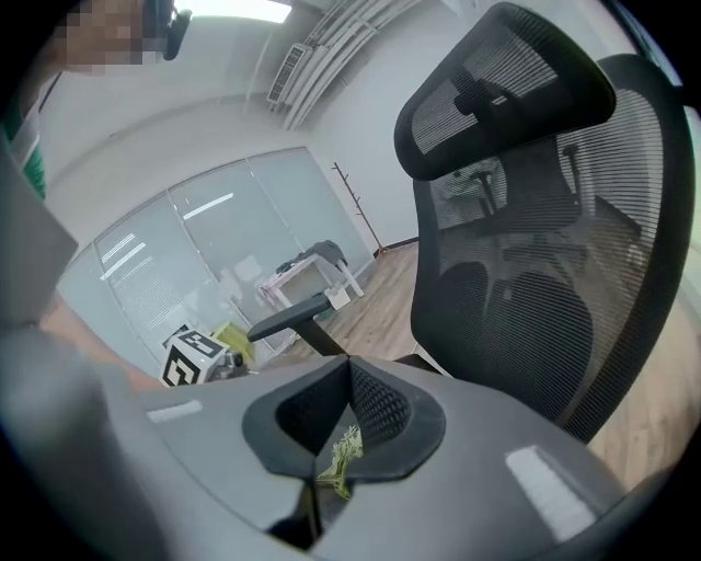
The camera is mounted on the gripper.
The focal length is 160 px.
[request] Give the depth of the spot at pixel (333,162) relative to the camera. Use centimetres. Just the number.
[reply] 248
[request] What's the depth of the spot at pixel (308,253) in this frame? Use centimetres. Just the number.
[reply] 163
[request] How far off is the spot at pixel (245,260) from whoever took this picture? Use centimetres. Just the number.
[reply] 172
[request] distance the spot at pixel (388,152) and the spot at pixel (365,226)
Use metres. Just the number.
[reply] 1.21
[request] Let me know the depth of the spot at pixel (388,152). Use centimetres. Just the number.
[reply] 194
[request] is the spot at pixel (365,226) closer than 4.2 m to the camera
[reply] yes
